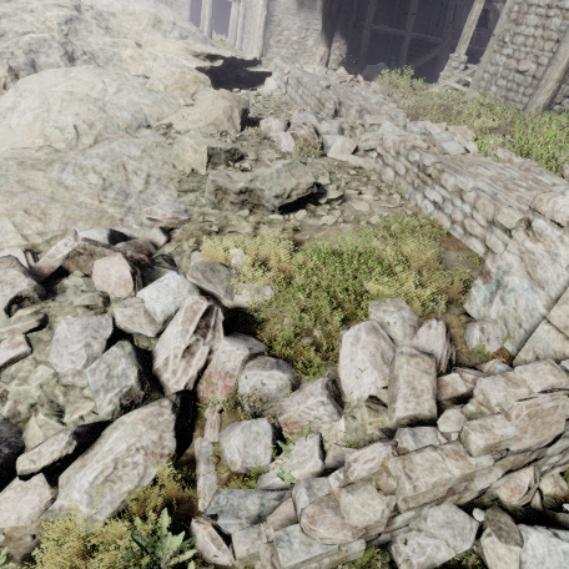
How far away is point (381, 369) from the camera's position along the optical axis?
2579 millimetres

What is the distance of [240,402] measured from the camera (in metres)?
2.71

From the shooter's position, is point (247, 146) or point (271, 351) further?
point (247, 146)

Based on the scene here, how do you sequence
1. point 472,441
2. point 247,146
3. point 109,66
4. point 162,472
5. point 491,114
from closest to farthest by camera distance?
1. point 472,441
2. point 162,472
3. point 247,146
4. point 491,114
5. point 109,66

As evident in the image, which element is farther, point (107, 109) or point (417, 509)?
point (107, 109)

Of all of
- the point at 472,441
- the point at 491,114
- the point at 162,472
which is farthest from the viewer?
the point at 491,114

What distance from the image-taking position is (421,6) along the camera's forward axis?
893 inches

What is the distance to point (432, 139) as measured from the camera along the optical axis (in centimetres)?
614

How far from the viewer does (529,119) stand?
355 inches

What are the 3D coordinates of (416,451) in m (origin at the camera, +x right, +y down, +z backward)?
(0.55, 0.70, -1.61)

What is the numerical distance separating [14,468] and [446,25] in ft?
86.4

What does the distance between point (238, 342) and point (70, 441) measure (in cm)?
113

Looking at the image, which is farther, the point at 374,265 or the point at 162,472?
the point at 374,265

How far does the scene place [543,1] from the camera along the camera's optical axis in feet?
32.8

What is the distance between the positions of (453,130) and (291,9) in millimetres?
18835

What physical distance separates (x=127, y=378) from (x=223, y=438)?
0.75 metres

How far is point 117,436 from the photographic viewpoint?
7.95ft

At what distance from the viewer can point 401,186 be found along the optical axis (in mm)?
5274

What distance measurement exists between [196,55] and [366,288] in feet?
34.1

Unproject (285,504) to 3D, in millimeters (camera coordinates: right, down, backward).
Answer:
(10, 989, -1774)

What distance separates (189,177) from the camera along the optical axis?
226 inches

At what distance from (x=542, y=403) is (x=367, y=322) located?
4.70 feet

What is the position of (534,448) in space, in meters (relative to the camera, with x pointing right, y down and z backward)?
(1.19, 0.78, -1.78)
